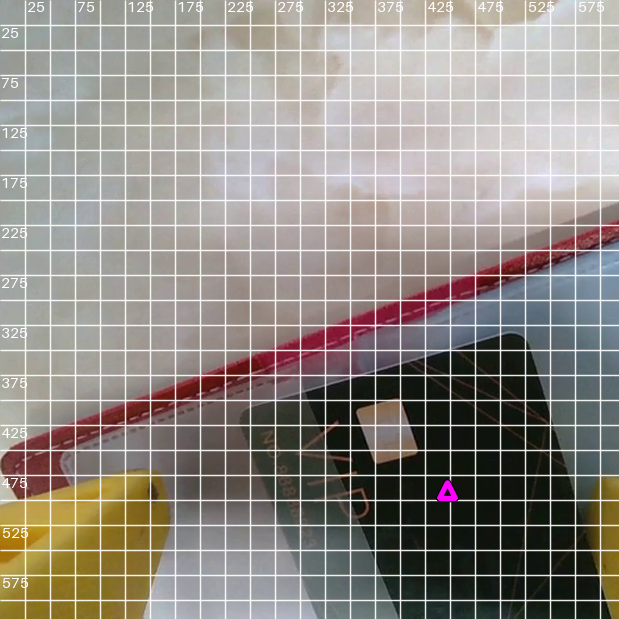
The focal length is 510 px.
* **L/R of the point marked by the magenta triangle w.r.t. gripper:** right
